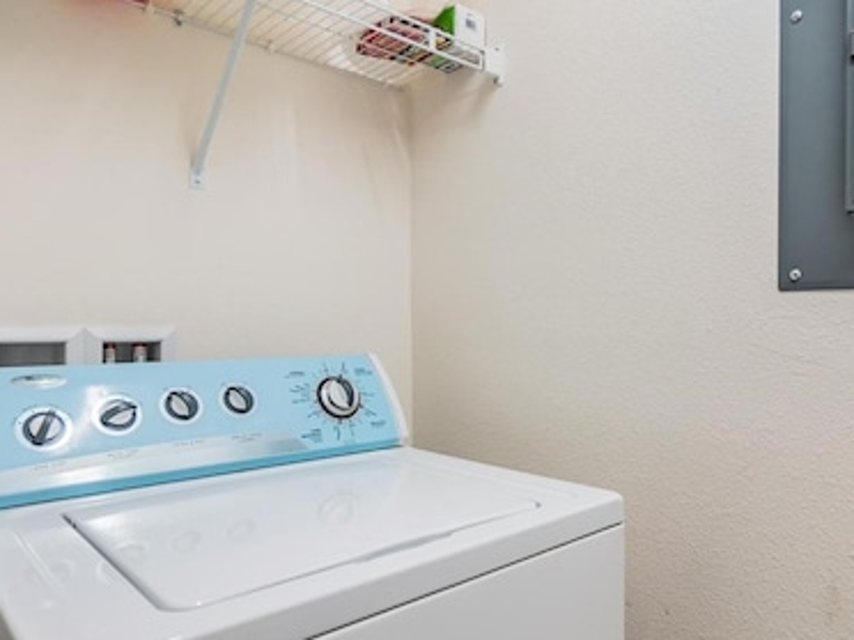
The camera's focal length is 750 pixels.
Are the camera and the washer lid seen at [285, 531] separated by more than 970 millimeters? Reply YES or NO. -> NO
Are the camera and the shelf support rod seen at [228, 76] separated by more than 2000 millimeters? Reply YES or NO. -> NO
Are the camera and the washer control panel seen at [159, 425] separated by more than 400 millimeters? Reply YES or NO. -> YES
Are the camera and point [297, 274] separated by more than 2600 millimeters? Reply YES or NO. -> NO
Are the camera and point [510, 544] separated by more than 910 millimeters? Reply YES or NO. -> NO
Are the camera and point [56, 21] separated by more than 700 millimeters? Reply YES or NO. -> YES
